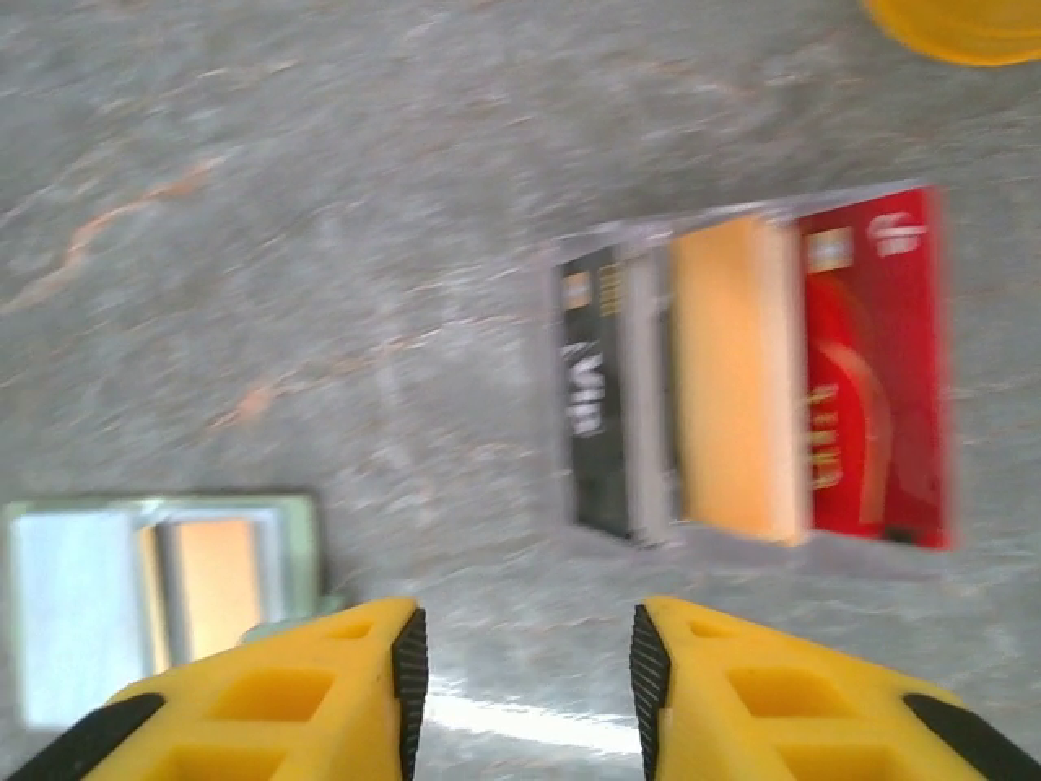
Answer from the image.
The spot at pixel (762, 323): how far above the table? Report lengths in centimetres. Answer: 6.2 cm
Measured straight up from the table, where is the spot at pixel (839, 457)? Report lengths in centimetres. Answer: 5.4 cm
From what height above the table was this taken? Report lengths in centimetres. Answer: 24.0 cm
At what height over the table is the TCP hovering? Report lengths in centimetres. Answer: 14.9 cm
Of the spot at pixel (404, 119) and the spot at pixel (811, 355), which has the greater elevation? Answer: the spot at pixel (811, 355)
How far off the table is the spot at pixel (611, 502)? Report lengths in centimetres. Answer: 4.5 cm
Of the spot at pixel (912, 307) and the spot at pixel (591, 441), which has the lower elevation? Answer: the spot at pixel (591, 441)
